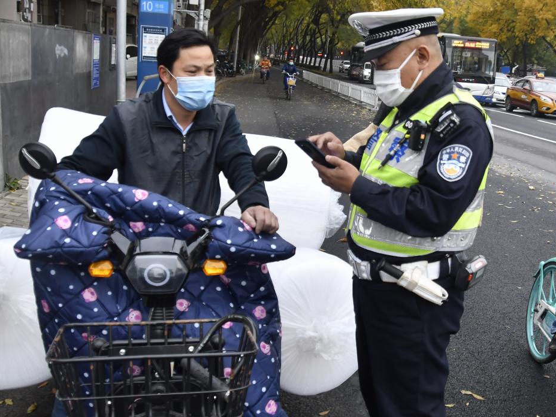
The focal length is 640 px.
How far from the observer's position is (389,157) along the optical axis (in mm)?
2322

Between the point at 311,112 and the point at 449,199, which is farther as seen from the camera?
the point at 311,112

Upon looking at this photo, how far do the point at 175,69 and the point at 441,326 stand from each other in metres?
1.59

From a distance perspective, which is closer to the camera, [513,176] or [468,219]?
[468,219]

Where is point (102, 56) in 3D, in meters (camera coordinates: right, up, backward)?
(-3.39, 2.94, -12.35)

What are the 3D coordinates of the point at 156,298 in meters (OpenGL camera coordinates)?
(-0.38, -0.28, -2.00)

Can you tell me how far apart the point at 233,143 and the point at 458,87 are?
1.01m

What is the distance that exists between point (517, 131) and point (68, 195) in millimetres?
18984

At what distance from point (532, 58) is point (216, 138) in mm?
72356

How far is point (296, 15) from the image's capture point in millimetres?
59850

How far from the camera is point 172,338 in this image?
202 centimetres

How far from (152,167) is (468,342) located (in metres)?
2.95

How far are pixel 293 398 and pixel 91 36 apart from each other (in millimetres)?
8970

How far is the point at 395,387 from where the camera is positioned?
250 centimetres

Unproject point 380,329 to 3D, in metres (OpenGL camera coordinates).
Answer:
(0.40, -0.47, -2.49)

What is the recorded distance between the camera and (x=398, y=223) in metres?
2.22

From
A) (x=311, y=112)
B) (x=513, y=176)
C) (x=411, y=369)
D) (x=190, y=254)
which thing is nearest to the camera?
(x=190, y=254)

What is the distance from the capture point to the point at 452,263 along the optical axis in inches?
94.9

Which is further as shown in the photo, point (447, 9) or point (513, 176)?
point (447, 9)

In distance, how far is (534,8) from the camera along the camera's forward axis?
1736 inches

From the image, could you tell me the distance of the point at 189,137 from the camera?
9.32 feet

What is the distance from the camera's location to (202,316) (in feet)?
7.21

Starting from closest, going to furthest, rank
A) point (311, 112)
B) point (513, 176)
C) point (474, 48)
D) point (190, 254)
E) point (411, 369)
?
point (190, 254)
point (411, 369)
point (513, 176)
point (311, 112)
point (474, 48)
